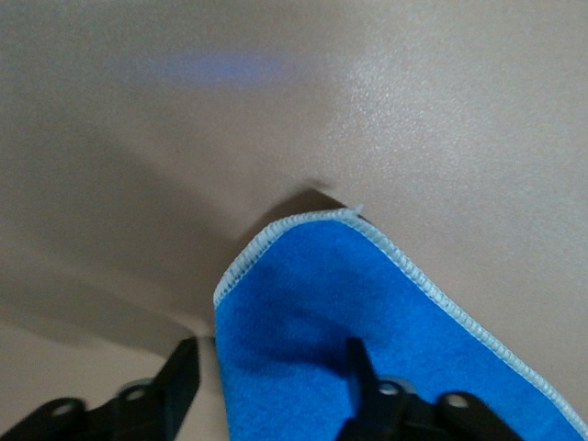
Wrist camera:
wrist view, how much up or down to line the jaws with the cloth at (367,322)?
21 mm up.
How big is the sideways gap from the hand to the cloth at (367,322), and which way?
39 mm right.
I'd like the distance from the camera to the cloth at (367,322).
About 144 mm.
